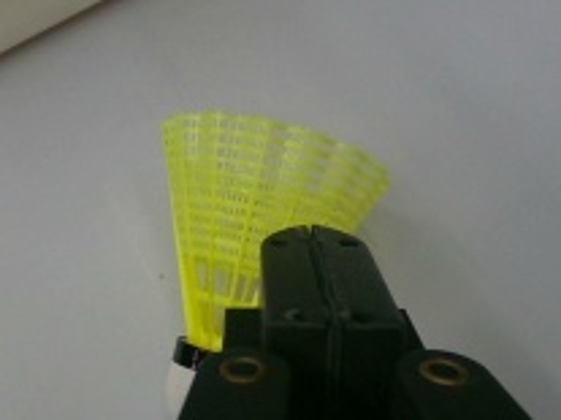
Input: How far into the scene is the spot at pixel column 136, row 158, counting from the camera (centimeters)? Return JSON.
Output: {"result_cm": 21.0}
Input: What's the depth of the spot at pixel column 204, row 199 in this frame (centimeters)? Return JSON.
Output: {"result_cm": 13.2}
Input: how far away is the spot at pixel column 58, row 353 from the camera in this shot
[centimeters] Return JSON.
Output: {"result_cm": 17.8}
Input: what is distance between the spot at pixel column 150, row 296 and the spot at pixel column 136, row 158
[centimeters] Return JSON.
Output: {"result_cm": 5.4}
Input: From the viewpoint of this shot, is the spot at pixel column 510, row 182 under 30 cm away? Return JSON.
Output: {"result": true}
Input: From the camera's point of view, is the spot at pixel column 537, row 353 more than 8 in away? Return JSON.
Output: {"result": false}
